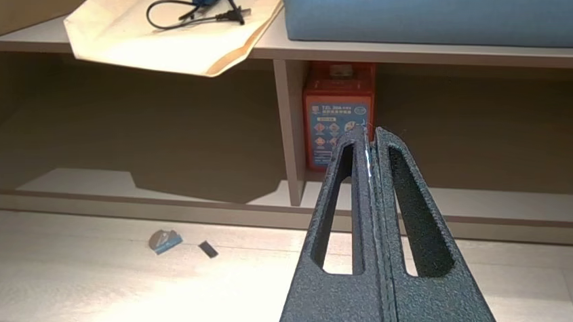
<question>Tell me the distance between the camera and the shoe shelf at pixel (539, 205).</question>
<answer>830 mm</answer>
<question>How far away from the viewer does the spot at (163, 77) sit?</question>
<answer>1271 mm</answer>
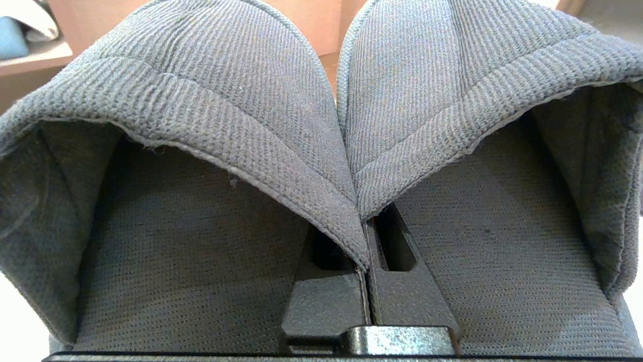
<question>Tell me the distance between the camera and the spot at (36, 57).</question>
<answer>657 mm</answer>
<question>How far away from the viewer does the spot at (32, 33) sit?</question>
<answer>677 mm</answer>
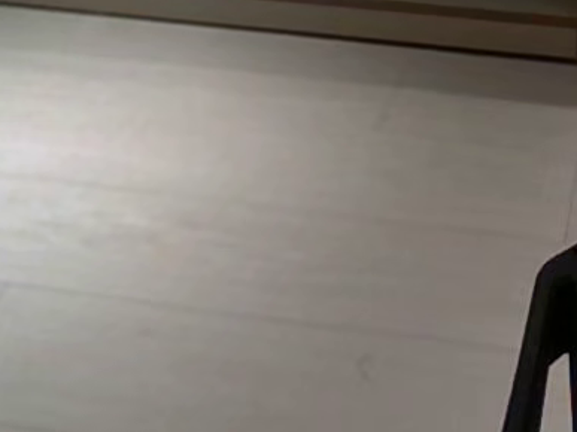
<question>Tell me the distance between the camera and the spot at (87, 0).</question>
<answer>1728 mm</answer>
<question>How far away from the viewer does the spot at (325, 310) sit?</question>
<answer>1101 mm</answer>
